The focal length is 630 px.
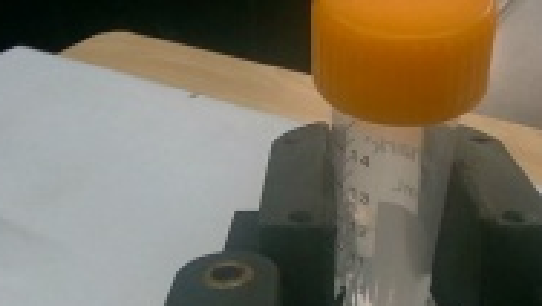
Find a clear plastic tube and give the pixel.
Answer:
(390, 272)

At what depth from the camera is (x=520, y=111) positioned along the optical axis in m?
1.768

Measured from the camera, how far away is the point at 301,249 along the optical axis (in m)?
0.076

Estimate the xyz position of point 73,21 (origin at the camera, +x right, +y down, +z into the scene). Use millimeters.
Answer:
(-366, -245, 1234)

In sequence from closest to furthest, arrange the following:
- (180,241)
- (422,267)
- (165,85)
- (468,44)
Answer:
(468,44)
(422,267)
(180,241)
(165,85)

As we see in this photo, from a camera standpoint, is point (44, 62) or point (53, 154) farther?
point (44, 62)

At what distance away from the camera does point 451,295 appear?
0.085 m

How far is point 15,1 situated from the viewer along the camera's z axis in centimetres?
112.4

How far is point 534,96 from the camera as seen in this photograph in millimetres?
1829

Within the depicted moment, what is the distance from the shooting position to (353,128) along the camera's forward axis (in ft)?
0.236

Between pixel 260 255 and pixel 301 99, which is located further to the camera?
pixel 301 99

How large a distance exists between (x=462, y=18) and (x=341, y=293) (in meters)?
0.044

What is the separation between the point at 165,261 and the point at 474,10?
30.0 centimetres

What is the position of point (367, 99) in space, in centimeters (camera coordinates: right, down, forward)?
(1.0, -0.6, 6.7)

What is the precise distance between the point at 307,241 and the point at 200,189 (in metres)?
0.323

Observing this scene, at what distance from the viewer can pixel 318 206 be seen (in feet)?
0.262

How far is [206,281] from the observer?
0.235 ft

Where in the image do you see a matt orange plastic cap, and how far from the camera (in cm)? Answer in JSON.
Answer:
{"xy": [405, 36], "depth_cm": 6.2}
